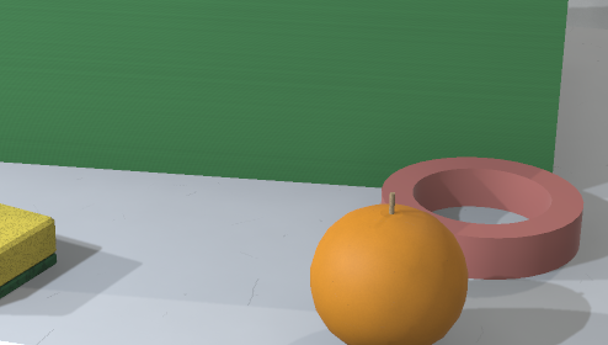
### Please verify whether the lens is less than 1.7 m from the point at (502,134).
Yes

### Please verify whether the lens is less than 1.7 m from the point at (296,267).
Yes

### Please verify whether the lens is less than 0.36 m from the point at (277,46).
No

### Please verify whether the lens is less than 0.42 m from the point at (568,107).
No

